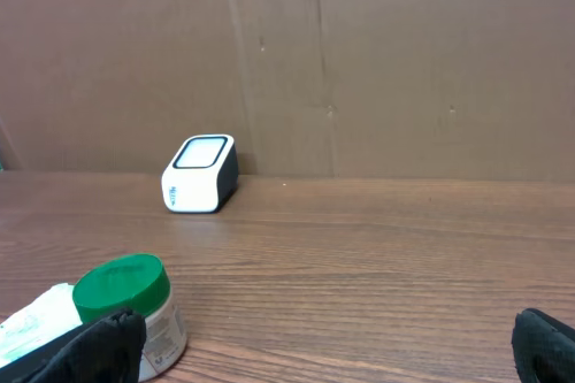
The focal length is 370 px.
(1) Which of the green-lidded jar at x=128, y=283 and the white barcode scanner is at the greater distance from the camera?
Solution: white barcode scanner
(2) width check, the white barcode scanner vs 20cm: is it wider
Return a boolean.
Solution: False
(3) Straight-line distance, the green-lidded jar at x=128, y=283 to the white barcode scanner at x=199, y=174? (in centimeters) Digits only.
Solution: 28.5
